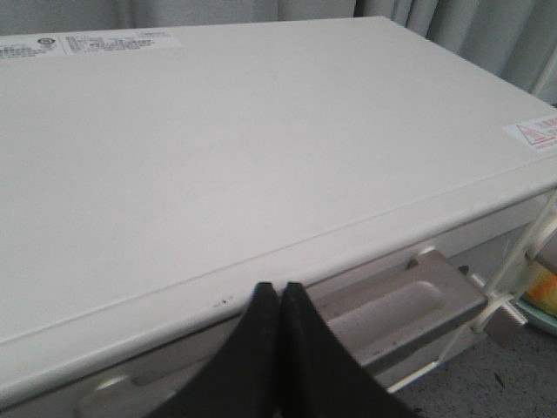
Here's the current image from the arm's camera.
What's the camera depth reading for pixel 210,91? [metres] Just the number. 0.21
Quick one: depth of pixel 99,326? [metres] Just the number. 0.11
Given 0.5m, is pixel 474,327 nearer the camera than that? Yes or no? Yes.
